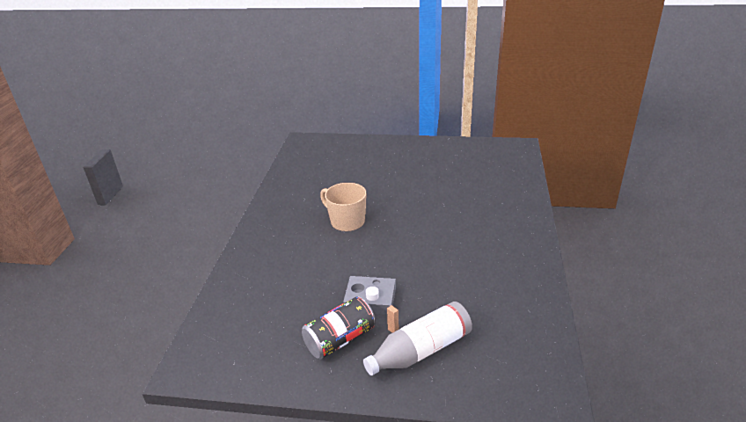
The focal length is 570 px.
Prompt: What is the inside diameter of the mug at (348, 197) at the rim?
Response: 9.1 centimetres

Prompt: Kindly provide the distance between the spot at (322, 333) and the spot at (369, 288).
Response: 15.6 centimetres

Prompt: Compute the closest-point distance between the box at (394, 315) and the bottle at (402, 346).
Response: 2.7 centimetres

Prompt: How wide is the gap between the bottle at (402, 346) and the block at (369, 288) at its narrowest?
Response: 7.4 centimetres

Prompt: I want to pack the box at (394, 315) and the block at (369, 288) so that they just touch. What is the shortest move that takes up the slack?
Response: 3.1 centimetres

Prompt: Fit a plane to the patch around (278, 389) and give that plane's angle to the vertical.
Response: 90 deg

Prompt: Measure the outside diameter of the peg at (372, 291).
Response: 2.4 centimetres

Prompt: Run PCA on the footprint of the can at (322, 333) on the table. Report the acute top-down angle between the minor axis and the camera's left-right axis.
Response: 54 deg

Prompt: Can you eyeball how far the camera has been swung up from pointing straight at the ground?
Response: 55 deg

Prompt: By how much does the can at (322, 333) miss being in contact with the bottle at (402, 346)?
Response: 4.7 centimetres

